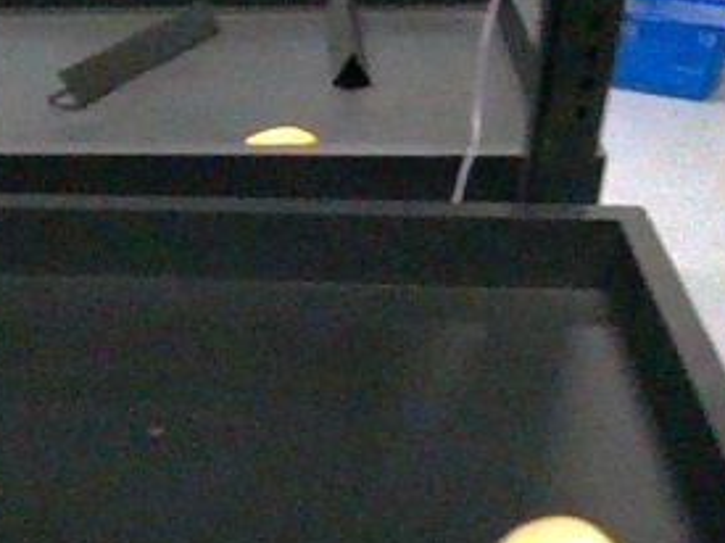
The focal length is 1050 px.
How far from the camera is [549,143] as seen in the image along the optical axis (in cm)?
93.0

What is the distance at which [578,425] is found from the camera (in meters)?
0.769

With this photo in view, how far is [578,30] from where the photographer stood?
2.892 feet

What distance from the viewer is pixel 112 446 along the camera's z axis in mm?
734

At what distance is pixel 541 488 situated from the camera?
70.4 centimetres

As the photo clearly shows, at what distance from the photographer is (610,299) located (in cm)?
91.7
